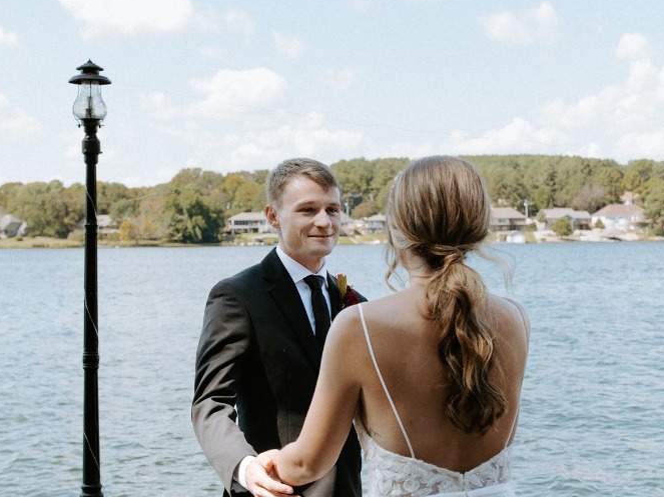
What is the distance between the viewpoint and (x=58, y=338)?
90.2 feet

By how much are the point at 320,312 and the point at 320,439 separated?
2.44 feet

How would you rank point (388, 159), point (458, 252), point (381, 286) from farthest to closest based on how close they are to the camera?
point (388, 159) > point (381, 286) > point (458, 252)

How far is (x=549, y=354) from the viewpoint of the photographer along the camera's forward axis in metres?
22.4

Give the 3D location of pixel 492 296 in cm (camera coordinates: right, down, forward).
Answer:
(31, 9, 175)

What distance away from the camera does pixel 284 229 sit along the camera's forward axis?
8.21 ft

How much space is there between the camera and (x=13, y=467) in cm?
1167

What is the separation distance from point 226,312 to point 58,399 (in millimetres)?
15358

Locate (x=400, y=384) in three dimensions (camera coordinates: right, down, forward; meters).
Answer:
(0.13, 0.26, 1.70)

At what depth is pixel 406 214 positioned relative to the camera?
5.66 ft

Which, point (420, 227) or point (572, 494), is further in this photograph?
point (572, 494)

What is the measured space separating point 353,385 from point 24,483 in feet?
33.3

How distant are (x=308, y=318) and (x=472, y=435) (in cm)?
79

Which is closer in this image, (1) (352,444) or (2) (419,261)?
(2) (419,261)

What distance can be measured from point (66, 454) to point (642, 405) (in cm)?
940

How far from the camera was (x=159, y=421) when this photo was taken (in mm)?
14016

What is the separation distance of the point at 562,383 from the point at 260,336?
53.6 feet

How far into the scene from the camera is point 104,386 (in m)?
17.5

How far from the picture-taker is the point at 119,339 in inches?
1007

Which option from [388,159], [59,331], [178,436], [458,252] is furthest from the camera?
[388,159]

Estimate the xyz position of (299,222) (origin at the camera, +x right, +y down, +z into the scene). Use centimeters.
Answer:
(-9, -7, 246)

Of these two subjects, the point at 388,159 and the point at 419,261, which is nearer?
the point at 419,261

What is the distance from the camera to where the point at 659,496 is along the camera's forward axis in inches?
383
